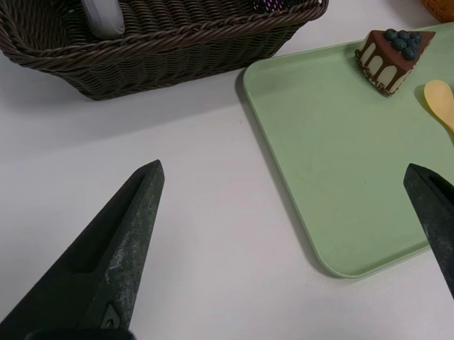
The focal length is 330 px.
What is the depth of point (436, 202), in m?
0.104
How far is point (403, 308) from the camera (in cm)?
30.5
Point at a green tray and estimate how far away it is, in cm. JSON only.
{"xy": [341, 165], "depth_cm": 35.7}
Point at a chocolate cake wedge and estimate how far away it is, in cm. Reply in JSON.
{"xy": [392, 53], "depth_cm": 37.4}
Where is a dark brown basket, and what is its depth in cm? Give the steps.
Location: (150, 56)
Edge pixels: (1, 50), (278, 50)
Size in pixels = 278 − 1 = 277 px
Real size ≈ 26.4 cm
Depth = focal length × real size / size in pixels = 330 × 26.4 / 277 = 31.5 cm
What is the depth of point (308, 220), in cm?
32.6
